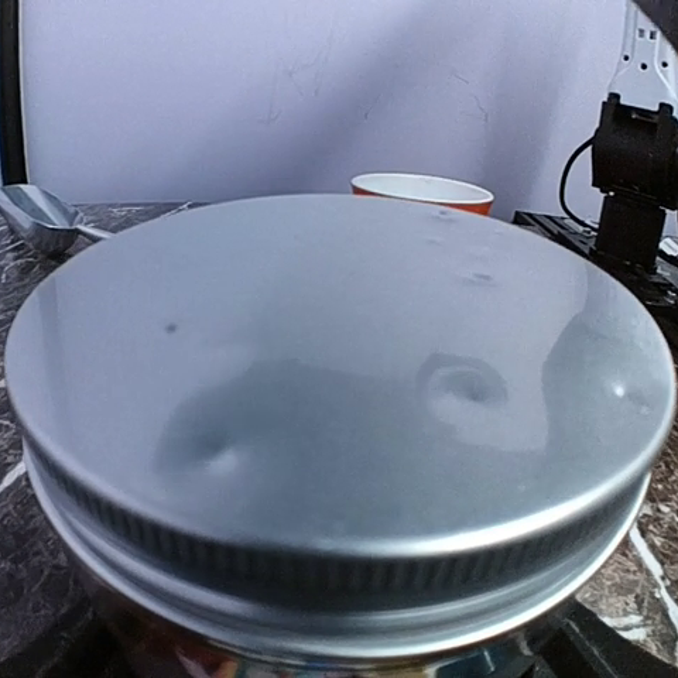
Left/right offset of the lid with respect to the end effector? -> 0.2 centimetres to the left
Homework: in the wrist camera image, how far above or below the gripper axis is the lid? -> 6.4 centimetres up
